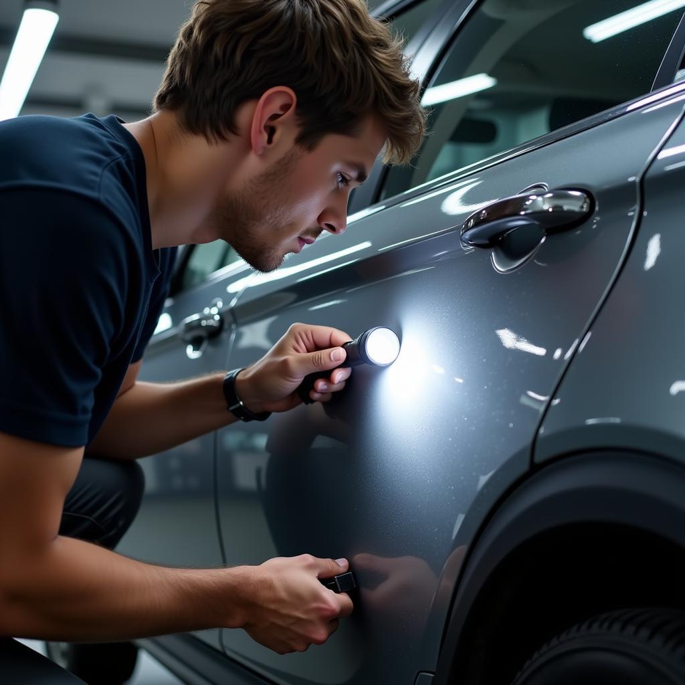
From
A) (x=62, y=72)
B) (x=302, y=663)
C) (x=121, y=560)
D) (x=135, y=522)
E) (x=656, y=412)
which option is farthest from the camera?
(x=62, y=72)

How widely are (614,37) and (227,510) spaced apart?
990 millimetres

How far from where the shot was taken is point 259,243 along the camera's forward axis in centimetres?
126

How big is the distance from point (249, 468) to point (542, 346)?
0.73 metres

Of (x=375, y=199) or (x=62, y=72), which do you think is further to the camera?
(x=62, y=72)

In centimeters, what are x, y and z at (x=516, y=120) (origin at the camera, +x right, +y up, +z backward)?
(26, 33, -122)

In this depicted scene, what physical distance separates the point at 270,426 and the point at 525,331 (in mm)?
628

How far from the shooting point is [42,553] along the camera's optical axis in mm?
958

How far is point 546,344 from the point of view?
0.81 m

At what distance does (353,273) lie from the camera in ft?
3.94

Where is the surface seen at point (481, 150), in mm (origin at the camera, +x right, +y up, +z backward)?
(210, 291, -1233)

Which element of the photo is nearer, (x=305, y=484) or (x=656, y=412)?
(x=656, y=412)

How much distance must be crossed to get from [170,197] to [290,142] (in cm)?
19

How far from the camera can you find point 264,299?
4.85 ft

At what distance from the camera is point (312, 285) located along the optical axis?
4.30ft

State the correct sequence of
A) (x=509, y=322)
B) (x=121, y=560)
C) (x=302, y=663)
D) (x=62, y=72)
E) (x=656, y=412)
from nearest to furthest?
(x=656, y=412)
(x=509, y=322)
(x=121, y=560)
(x=302, y=663)
(x=62, y=72)

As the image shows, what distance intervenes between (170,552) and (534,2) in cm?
129

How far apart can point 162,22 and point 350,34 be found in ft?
21.1

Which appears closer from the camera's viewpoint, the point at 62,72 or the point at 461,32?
the point at 461,32

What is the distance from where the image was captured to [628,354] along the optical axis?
71 cm

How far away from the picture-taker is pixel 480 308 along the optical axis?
0.91 meters

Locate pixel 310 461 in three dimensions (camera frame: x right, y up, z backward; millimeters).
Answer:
(-47, -177, -1216)

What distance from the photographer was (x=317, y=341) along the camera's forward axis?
1.24 meters
